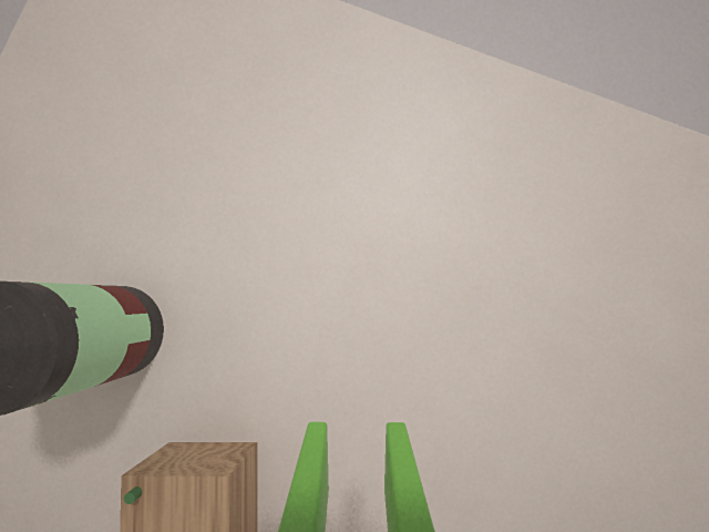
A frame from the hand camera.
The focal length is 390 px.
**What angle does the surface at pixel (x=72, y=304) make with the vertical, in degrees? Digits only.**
0

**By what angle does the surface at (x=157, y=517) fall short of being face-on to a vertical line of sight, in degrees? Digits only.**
0

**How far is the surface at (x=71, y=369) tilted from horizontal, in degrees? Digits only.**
89

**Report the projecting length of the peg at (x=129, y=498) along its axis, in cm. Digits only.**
0.6

